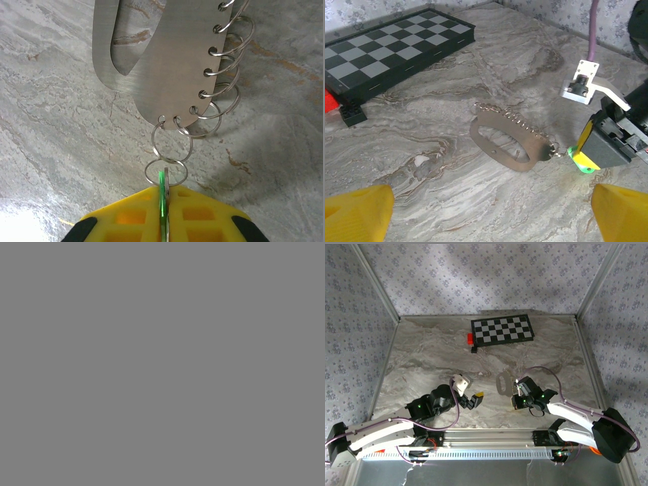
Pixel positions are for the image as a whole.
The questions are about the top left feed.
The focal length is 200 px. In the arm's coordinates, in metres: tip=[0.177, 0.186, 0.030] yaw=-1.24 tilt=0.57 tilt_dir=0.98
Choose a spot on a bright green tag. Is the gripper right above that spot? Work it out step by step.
Bright green tag: at (161, 189)
Spot straight below the gripper: (175, 184)
Error right in the picture ≈ 0.004 m
Error up in the picture ≈ 0.007 m (as if seen from straight overhead; perspective puts the point's pixel below the landing spot)
Picture right, in the arm's axes = (cos(yaw), sin(yaw)) = (cos(-1.24), sin(-1.24)) = (0.325, -0.946)
Picture up, in the arm's axes = (-sin(yaw), cos(yaw)) = (0.946, 0.325)
Move = error right × picture right + error up × picture up = 0.004 × (0.325, -0.946) + 0.007 × (0.946, 0.325) = (0.008, -0.002) m
Target = tip + move = (0.177, 0.186) + (0.008, -0.002) = (0.185, 0.184) m
Distance to move = √(0.008² + (-0.002)²) = 0.008 m
Lined up (within 0.02 m)? 0.008 < 0.02, so yes
